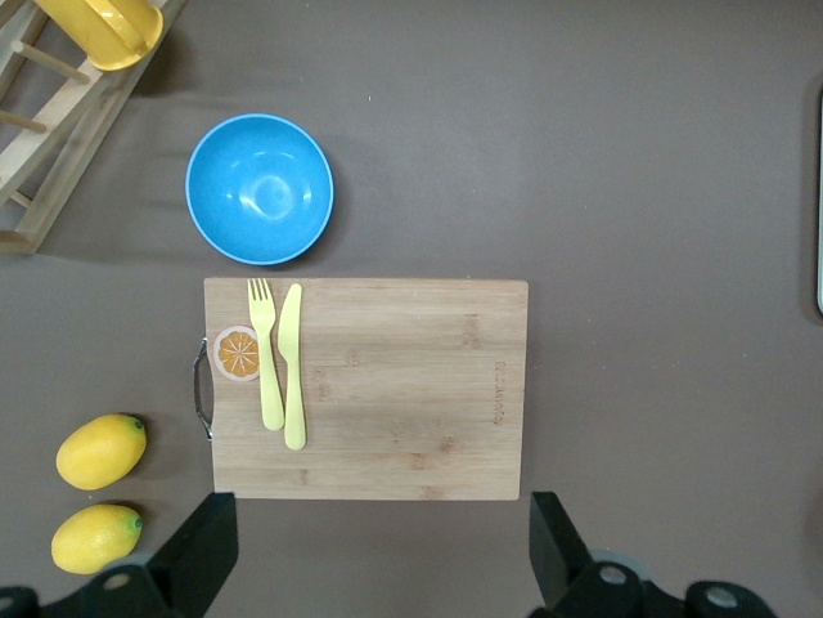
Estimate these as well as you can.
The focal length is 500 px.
Question: Does aligning the hand with the orange at pixel (235, 344) involve moving right?
Answer: no

Question: What is the separation between the fingertips and the wooden cutting board at pixel (413, 367)? Reply in plain English.
Answer: Straight-line range from the fingertips to the wooden cutting board at pixel (413, 367): 35.1 cm.

Question: Would the gripper still be short of the orange at pixel (235, 344) after advancing 40 cm in the direction it points?
Answer: no

